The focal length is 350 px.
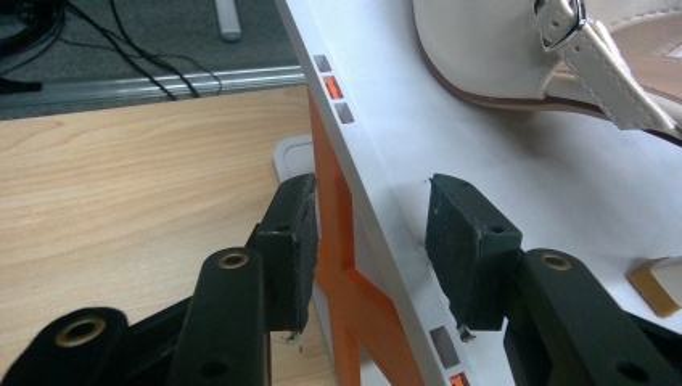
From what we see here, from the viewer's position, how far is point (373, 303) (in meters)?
0.124

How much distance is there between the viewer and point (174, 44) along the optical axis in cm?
121.7

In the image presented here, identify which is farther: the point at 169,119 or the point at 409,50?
the point at 169,119

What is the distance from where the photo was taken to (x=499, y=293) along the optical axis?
7.6cm

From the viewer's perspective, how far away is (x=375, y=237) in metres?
0.105

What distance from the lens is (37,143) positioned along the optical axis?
11.36 inches

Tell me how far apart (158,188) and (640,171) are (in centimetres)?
30.8

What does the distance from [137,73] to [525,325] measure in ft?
4.384

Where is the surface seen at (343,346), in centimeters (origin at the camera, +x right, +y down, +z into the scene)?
(0.1, 8.3, 19.0)

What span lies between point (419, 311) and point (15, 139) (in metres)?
0.362

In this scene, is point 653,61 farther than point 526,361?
Yes

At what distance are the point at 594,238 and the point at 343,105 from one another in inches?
3.93

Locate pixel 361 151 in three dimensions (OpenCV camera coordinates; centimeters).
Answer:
(0.7, -1.4, 12.0)

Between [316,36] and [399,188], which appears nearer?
[399,188]

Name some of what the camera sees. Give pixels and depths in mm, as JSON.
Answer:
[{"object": "top plate", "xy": [563, 200], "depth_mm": 131}]

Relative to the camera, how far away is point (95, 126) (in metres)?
0.305

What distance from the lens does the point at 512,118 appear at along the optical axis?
0.143m

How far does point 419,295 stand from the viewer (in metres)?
0.083
